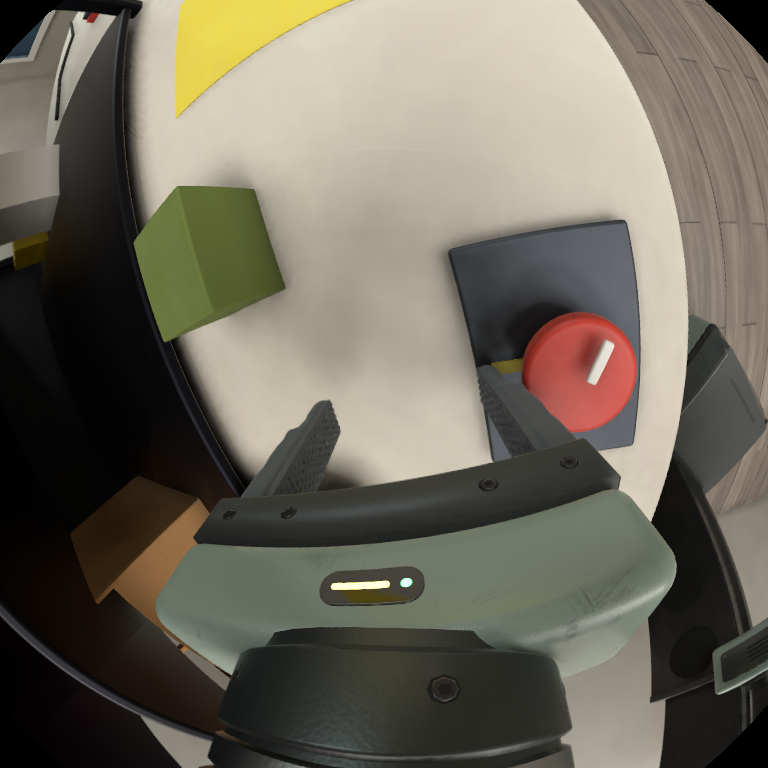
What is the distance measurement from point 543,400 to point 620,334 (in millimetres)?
52

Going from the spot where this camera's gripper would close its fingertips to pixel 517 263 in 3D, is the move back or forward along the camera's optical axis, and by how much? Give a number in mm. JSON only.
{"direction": "back", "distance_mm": 40}

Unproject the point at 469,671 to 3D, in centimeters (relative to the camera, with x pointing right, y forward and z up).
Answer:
(1.0, 2.4, -3.5)

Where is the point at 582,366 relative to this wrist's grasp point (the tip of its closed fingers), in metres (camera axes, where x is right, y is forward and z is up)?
(0.082, -0.062, 0.019)

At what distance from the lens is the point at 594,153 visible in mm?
106

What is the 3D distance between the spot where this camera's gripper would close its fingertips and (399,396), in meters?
0.039

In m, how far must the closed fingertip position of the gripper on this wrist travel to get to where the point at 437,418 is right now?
0.047

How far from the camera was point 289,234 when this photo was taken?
0.647 feet

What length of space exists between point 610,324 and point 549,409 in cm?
5.3

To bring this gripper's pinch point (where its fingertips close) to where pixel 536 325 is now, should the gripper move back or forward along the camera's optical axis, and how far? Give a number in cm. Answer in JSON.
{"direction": "back", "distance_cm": 2.9}

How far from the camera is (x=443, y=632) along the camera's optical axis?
3.2 cm

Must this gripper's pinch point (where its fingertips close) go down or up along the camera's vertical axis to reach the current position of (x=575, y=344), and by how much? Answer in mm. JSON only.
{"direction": "up", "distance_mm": 29}

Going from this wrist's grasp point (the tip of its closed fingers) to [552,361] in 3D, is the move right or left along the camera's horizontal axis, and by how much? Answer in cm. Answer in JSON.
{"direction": "right", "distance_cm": 6.7}

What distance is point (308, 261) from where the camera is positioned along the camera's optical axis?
0.663 ft

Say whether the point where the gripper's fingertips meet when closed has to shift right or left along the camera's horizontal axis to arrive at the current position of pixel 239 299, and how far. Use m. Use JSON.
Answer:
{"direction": "left", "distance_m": 0.107}

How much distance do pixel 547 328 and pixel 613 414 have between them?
0.060 meters

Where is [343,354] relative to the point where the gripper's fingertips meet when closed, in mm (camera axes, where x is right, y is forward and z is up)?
(-44, 41, 33)

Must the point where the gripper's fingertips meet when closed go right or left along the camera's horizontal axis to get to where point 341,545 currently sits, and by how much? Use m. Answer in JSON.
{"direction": "left", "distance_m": 0.023}

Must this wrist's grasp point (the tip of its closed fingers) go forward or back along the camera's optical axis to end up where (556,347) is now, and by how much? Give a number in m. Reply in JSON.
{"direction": "back", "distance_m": 0.060}

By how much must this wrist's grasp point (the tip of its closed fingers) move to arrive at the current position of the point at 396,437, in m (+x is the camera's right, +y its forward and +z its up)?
(-0.003, 0.057, -0.033)
